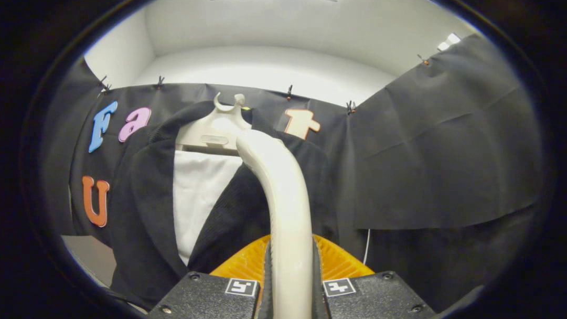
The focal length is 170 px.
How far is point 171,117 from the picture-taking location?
241 millimetres

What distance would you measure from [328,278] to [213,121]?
0.298 metres

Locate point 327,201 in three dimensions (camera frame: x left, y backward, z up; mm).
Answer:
(-67, -246, -74)

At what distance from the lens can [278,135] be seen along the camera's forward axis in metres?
0.277

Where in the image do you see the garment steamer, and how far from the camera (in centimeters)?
[282,208], 10.8 centimeters

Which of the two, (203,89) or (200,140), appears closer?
(200,140)

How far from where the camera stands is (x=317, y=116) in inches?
35.32

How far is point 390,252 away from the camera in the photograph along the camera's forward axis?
0.510 meters

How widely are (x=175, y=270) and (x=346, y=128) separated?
983 millimetres

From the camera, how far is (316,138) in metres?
0.848

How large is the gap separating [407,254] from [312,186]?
1.983 feet

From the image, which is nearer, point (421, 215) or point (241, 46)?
point (421, 215)

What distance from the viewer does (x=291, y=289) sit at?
6.9 cm

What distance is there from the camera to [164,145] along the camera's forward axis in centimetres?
21.4

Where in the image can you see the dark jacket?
[148, 208]

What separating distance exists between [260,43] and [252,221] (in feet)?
5.814

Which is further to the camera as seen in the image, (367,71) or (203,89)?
(367,71)

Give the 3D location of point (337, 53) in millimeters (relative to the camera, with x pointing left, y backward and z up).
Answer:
(-513, -1310, 1238)

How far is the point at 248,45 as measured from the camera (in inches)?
49.85
